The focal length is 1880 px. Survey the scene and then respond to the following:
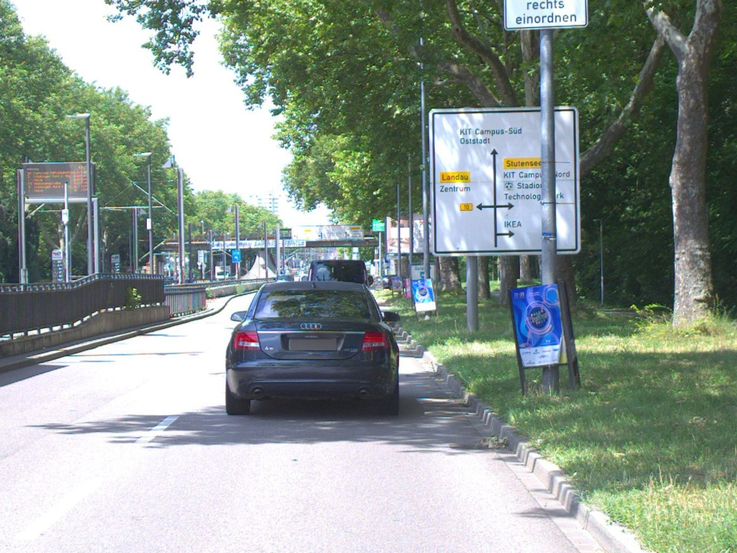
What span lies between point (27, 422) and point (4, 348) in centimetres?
1064

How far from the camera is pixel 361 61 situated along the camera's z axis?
55.9 meters

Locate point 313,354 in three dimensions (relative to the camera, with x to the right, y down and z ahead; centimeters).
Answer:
(-55, 77, 1876)

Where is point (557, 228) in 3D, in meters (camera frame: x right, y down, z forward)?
(4.16, -1.06, 41.30)

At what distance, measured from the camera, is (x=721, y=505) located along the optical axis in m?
11.6

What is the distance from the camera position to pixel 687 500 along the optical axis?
1165cm

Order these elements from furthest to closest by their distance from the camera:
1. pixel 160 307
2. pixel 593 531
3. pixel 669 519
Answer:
pixel 160 307
pixel 593 531
pixel 669 519

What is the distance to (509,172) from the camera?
41413mm

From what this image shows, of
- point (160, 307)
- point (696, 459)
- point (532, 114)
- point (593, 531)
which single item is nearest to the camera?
point (593, 531)

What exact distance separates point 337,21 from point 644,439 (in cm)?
3877

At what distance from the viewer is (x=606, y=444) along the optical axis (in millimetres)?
15453

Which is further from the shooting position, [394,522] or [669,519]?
[394,522]

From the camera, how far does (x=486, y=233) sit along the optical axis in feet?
136

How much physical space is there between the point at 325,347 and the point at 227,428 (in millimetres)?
1517

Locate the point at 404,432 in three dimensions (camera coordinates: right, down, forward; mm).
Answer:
(361, 1559, 18927)

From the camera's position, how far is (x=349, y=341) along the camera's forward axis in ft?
61.3

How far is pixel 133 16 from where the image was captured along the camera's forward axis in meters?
50.4

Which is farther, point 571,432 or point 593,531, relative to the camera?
point 571,432

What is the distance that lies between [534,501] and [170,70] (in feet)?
124

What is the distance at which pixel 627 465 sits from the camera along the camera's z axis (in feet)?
45.7

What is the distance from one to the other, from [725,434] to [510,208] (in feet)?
85.1

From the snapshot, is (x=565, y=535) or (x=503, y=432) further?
(x=503, y=432)

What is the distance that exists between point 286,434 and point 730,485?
7036mm
